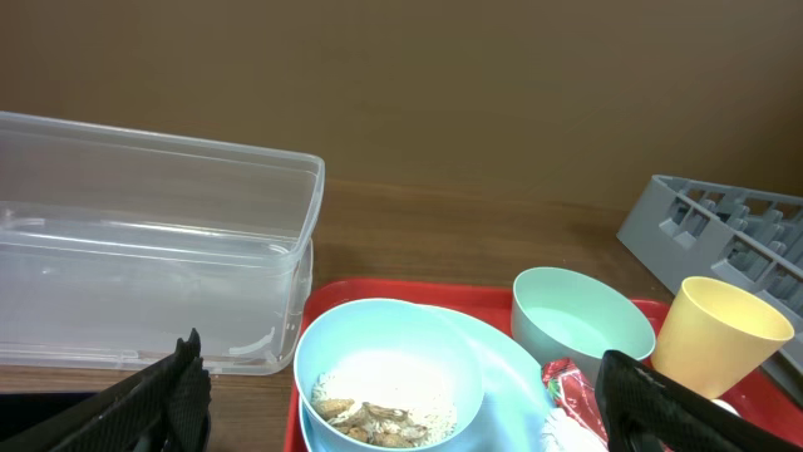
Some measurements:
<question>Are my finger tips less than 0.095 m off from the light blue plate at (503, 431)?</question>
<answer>no</answer>
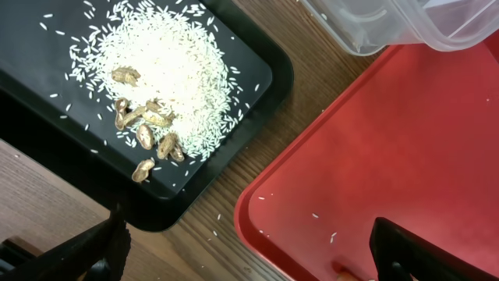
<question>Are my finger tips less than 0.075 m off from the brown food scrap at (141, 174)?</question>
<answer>no</answer>
